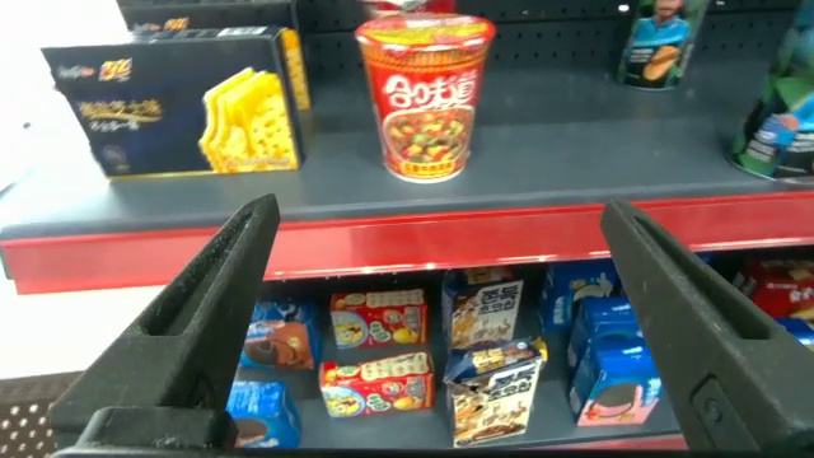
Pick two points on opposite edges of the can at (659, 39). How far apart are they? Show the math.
Real size: about 6.3 cm
Endpoints: (632, 31), (690, 49)
Size in pixels = sqrt((690 - 632)^2 + (49 - 31)^2) = 61 px
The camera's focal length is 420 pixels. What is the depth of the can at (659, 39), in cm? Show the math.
Depth = focal length * real size / size in pixels = 420 * 6.3 / 61 = 43.4 cm
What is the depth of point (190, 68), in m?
0.285
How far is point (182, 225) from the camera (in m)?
0.292
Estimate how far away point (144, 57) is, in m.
0.280
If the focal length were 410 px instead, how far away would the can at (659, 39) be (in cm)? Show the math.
Depth = focal length * real size / size in pixels = 410 * 6.3 / 61 = 42.3 cm
